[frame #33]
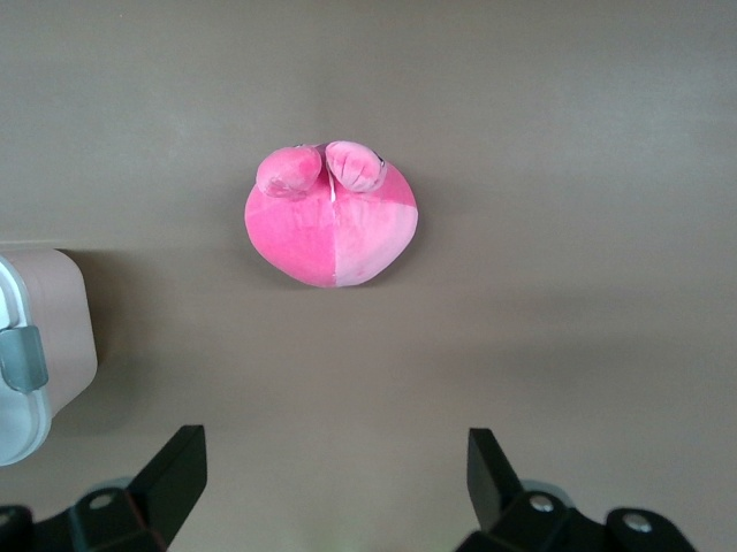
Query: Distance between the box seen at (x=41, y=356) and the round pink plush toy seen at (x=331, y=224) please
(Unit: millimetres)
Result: 323 mm
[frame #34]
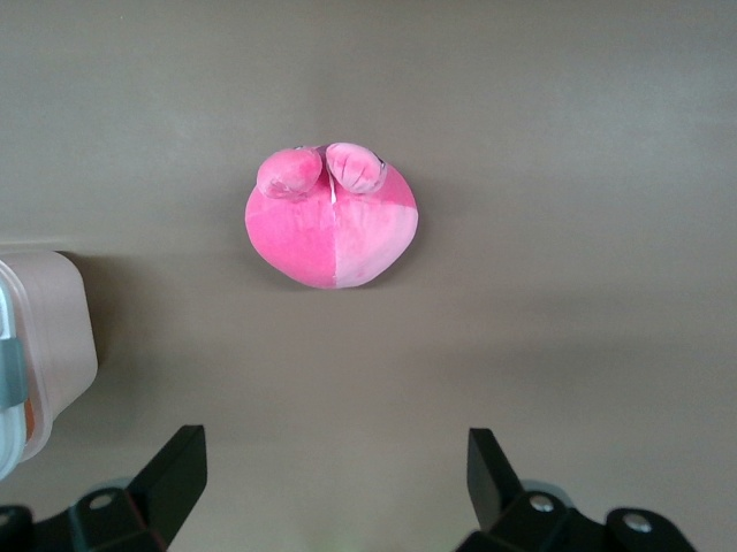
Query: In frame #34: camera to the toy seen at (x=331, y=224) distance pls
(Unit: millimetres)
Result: 417 mm
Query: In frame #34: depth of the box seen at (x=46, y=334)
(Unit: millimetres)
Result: 464 mm
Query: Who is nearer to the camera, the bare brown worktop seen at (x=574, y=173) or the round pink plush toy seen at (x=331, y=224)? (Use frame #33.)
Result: the round pink plush toy
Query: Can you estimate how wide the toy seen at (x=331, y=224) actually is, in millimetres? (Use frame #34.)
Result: 185 mm
